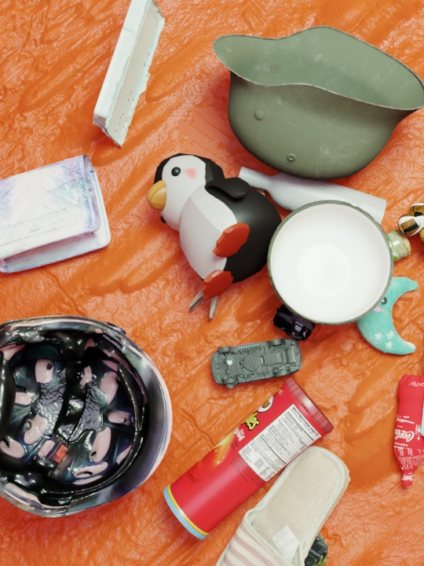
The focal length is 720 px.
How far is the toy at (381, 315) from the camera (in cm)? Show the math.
Edge pixels: (394, 276), (394, 354)
Physical size parallel to the image plane ≈ 10.4 cm
Size in the image = 354 − 276 = 78 px
Depth = focal length × physical size / size in the image = 720 × 10.4 / 78 = 96.0 cm
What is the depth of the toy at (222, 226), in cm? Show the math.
Edge pixels: (176, 154), (248, 277)
Physical size parallel to the image plane ≈ 18.5 cm
Size in the image = √((248 − 176)² + (277 − 154)²) = 143 px
Depth = focal length × physical size / size in the image = 720 × 18.5 / 143 = 93.1 cm
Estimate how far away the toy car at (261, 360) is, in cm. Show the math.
Edge pixels: (211, 369), (301, 356)
Physical size parallel to the image plane ≈ 11.9 cm
Size in the image = √((301 − 211)² + (369 − 356)²) = 91 px
Depth = focal length × physical size / size in the image = 720 × 11.9 / 91 = 94.2 cm
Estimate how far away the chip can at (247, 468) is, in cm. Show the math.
Edge pixels: (177, 518), (313, 402)
Physical size parallel to the image plane ≈ 22.7 cm
Size in the image = √((313 − 177)² + (518 − 402)²) = 179 px
Depth = focal length × physical size / size in the image = 720 × 22.7 / 179 = 91.3 cm
